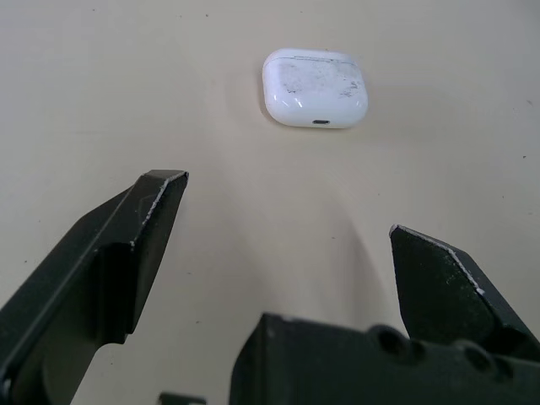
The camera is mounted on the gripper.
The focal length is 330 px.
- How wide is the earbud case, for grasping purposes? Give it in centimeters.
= 4.6
